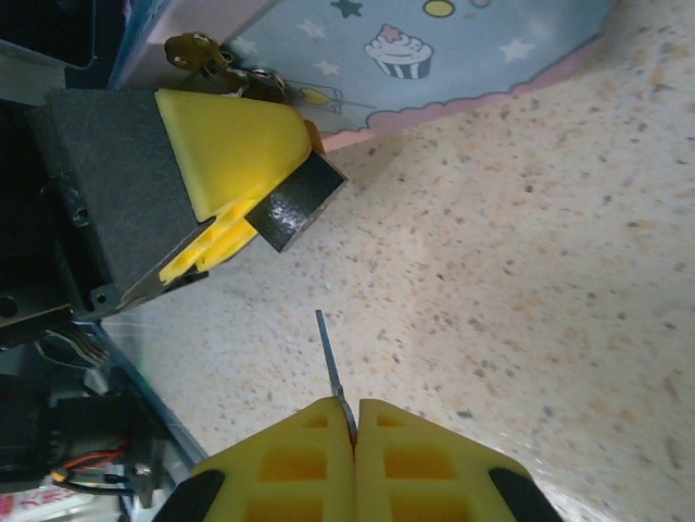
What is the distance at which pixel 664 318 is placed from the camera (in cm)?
9.6

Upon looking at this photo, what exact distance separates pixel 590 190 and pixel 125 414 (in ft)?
1.398

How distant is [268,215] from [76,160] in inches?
2.10

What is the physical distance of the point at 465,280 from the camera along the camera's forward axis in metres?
0.139

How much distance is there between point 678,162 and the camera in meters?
0.097

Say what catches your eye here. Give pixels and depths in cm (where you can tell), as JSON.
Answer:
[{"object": "small dark padlock", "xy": [200, 52], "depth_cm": 11.9}, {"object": "key", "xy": [329, 353]}, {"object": "pastel cartoon tin", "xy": [456, 54]}]

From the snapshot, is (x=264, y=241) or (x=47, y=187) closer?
(x=47, y=187)

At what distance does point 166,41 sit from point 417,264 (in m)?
0.105

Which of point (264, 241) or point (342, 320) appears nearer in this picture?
point (342, 320)

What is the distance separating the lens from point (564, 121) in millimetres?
119

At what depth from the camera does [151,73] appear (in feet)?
0.423

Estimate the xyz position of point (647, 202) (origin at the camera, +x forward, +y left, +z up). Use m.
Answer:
(0.101, -0.072, 0.015)

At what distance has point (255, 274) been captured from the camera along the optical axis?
0.255m

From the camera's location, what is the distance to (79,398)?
38.8 cm

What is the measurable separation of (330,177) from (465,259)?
0.169ft

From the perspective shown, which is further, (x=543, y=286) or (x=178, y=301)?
(x=178, y=301)

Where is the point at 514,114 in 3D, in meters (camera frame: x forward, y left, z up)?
(0.132, -0.051, 0.047)

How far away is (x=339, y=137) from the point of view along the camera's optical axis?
0.159 metres
